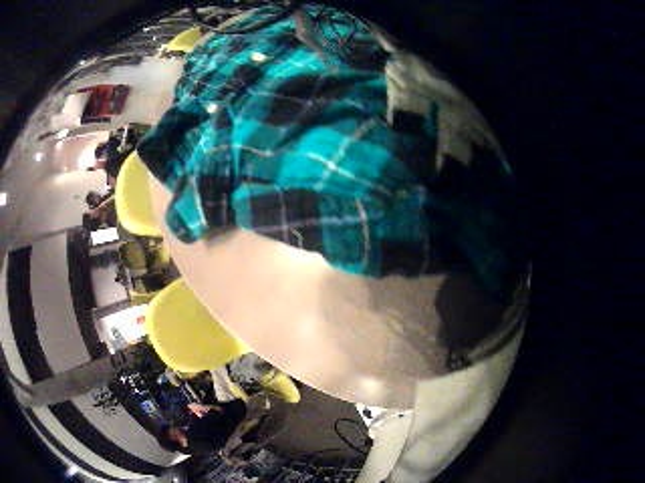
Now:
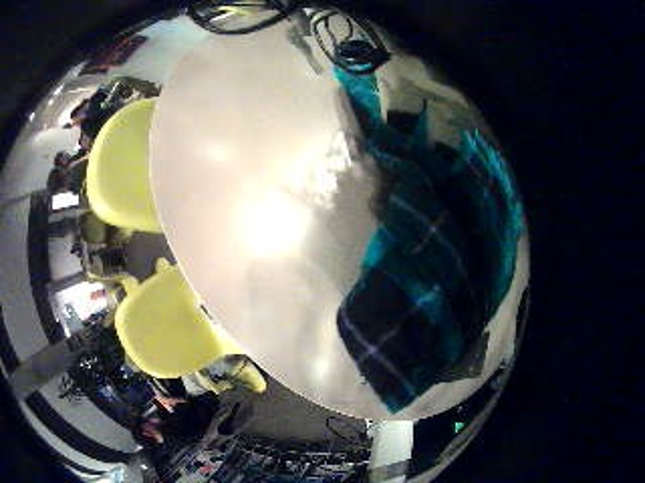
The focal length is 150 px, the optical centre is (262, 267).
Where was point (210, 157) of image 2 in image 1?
hidden
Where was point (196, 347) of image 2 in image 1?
[218, 344]
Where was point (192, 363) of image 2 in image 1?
[213, 358]
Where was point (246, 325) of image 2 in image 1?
[192, 265]
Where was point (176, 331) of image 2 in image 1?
[199, 328]
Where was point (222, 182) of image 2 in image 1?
hidden
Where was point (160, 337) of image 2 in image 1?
[184, 333]
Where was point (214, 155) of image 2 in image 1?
hidden
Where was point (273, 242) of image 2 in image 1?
hidden
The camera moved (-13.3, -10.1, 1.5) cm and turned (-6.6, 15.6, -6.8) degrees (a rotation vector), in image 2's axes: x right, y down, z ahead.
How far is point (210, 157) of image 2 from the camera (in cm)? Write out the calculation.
Match in image 1: hidden, so can't triangulate
Depth ≈ 12.0 cm
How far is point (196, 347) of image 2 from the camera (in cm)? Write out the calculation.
Match in image 1: (218, 344)
Lens distortion: too large to triangulate
Depth ≈ 61.1 cm
